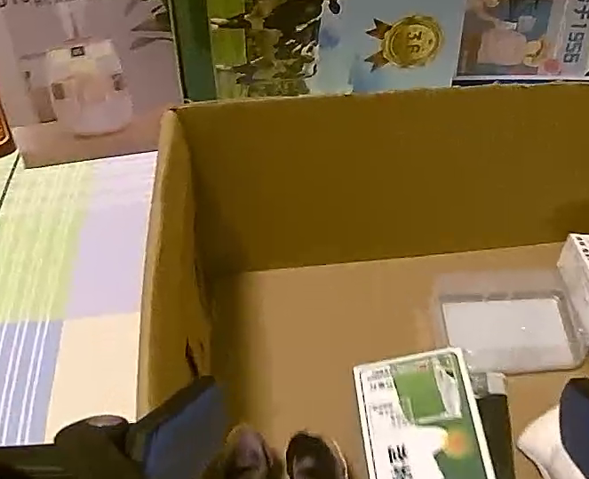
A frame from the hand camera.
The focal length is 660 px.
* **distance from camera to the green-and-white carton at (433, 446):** 28.7 cm.
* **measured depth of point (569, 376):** 34.2 cm.
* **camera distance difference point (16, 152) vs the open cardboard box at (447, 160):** 14.5 cm.
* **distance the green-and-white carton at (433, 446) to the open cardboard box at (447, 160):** 15.0 cm.
